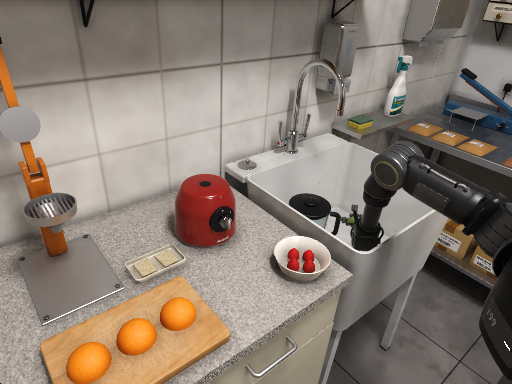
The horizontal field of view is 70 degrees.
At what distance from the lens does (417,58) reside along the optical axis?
71.23 inches

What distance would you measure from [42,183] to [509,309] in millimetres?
920

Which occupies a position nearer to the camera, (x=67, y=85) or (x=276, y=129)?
(x=67, y=85)

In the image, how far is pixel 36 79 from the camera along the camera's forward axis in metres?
0.810

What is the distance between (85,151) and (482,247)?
0.938m

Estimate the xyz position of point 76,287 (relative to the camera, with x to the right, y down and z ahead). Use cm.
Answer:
(-39.9, 21.2, 80.9)

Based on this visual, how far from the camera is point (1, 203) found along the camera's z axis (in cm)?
87.6

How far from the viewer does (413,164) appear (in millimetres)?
768

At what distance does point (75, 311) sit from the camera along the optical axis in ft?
2.497

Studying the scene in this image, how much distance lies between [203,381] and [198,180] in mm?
479

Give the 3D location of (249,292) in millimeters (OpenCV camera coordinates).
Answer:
(-15, 230, 834)

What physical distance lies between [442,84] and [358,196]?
1073 millimetres

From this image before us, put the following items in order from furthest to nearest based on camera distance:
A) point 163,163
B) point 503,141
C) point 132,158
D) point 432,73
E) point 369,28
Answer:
point 432,73 → point 503,141 → point 369,28 → point 163,163 → point 132,158

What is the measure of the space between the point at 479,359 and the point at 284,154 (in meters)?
1.311

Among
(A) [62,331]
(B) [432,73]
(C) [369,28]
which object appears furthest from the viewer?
(B) [432,73]

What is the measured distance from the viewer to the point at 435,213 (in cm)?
111.8

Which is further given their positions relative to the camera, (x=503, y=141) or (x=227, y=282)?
(x=503, y=141)

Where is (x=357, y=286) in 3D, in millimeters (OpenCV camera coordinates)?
(276, 257, 990)

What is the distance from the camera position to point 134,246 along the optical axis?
945mm

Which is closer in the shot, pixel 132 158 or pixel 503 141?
pixel 132 158

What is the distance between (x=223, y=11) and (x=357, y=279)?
828mm

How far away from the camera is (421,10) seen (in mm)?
1537

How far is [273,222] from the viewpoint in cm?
107.1
